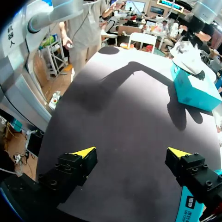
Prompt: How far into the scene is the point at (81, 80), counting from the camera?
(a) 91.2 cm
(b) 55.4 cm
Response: b

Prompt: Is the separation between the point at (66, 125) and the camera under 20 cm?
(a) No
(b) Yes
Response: a

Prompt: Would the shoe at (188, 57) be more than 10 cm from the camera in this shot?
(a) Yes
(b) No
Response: a

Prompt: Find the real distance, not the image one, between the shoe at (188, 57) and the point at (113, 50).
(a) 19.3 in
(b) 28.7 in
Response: b

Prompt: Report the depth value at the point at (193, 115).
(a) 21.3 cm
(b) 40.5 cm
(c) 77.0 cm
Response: b

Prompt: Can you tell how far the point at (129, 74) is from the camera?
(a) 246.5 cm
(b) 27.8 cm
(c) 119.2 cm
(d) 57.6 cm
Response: d

